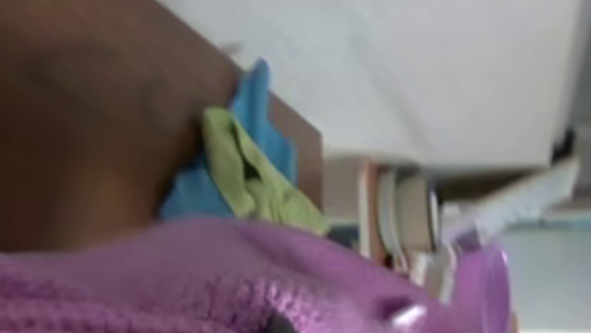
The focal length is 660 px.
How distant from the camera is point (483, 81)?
36.49 inches

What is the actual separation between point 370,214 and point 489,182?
1.318 ft

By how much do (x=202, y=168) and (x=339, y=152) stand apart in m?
0.744

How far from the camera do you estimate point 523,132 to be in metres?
1.215

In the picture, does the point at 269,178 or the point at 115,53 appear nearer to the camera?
the point at 115,53

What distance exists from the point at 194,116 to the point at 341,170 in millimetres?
774

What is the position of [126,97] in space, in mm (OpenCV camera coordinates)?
(-133, -54, 499)

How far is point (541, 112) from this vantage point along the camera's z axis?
1099 mm

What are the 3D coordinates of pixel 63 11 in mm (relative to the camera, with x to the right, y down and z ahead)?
(-158, -105, 426)

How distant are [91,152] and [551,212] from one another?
2.048m

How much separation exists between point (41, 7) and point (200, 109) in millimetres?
241

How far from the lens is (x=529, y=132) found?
1.217 meters

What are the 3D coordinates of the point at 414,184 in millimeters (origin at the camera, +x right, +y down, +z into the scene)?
(251, 36, 1445)

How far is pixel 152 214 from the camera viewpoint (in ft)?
1.741

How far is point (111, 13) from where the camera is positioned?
485 mm

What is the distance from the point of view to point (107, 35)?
477 millimetres

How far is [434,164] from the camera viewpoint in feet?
4.808

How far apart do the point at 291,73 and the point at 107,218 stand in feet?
1.396

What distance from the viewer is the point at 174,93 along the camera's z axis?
0.579 meters
